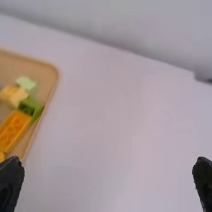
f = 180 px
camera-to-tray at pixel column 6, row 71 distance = 365 millimeters
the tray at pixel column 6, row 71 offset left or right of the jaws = Left by 198 millimeters
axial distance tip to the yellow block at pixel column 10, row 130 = 166 millimeters
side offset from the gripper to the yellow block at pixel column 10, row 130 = Left by 150 millimeters
